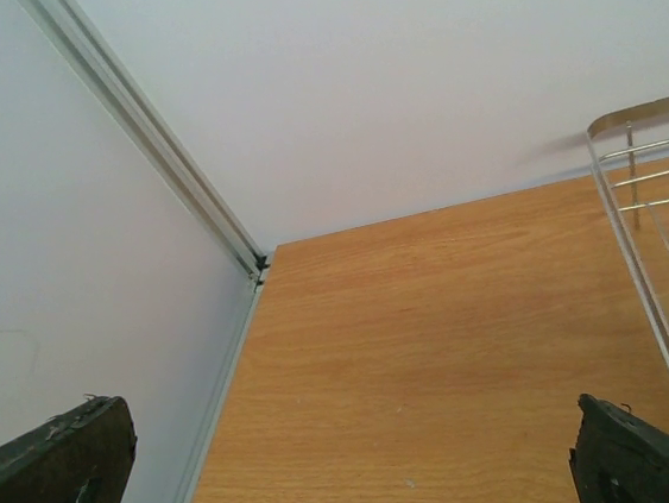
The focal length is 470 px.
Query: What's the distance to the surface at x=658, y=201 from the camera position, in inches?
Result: 16.3 inches
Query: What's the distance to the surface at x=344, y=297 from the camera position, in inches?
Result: 19.8 inches
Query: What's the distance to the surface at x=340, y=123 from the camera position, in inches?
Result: 19.0 inches
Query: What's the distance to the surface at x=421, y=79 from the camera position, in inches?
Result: 17.0 inches
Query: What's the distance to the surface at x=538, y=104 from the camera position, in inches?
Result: 17.0 inches
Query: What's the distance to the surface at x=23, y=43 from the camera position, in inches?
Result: 16.3 inches
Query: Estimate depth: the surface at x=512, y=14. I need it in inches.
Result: 14.9 inches
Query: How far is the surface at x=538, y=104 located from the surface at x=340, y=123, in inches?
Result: 7.6 inches
